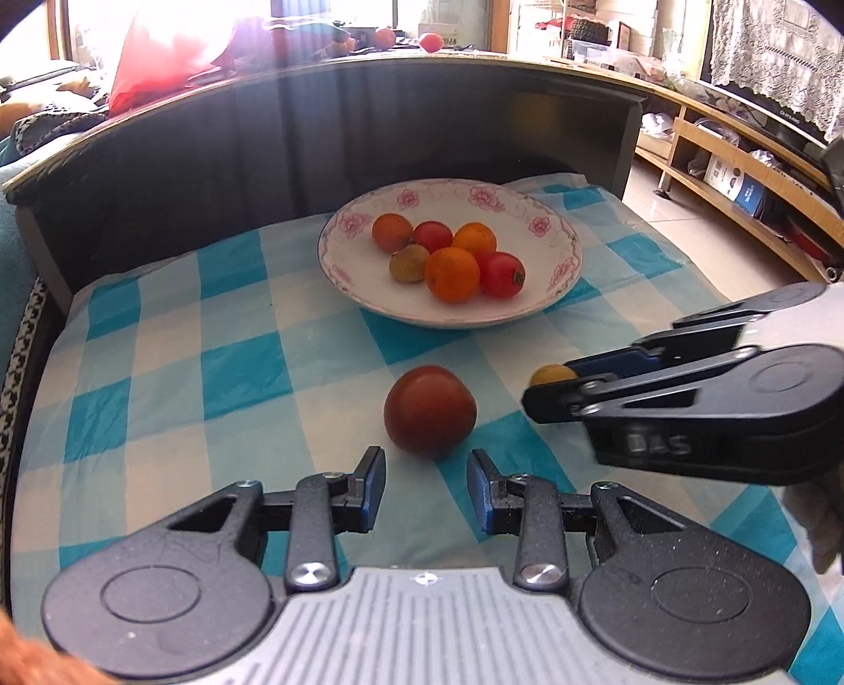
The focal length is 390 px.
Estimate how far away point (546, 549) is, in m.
0.07
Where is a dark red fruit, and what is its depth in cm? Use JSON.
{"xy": [428, 409], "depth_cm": 17.1}
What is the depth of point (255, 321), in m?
0.25
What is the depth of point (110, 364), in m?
0.22
